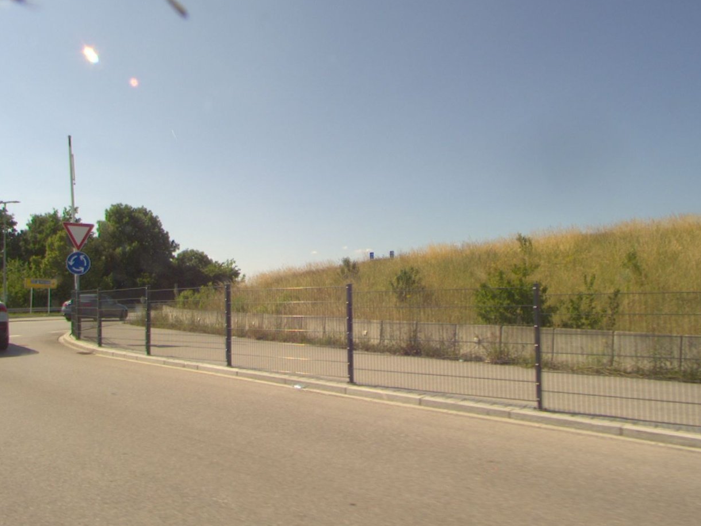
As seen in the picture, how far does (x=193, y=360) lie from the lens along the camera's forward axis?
393 inches

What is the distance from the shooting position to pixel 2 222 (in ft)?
219

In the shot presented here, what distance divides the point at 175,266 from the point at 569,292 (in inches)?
2577

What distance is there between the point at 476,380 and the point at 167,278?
64733 millimetres

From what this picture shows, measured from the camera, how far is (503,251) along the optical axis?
22128 mm

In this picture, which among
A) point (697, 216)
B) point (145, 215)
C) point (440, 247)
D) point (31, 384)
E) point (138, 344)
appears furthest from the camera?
point (145, 215)

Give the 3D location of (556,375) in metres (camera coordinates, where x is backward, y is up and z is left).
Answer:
(-9.90, -1.86, -3.51)

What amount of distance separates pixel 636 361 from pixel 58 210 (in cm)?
6983

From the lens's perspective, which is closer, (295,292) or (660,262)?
(660,262)

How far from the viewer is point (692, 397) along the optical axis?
801 cm

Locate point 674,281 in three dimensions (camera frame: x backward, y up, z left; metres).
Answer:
(-15.33, -0.47, -8.42)

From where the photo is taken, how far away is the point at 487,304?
1292cm

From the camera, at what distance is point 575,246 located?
2088 cm

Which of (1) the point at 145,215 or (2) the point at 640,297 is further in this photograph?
(1) the point at 145,215

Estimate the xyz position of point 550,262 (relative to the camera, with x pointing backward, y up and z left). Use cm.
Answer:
(-1985, 1, -680)

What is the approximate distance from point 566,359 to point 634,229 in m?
14.0

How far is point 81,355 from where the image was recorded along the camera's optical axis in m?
11.2

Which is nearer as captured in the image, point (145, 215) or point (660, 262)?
point (660, 262)

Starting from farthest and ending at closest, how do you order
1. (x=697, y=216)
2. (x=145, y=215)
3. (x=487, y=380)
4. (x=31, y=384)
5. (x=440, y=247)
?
(x=145, y=215), (x=440, y=247), (x=697, y=216), (x=487, y=380), (x=31, y=384)

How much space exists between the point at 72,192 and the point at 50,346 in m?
5.28

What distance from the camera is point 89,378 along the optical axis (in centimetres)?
839

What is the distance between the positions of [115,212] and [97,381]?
6982 centimetres

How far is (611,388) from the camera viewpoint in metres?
8.56
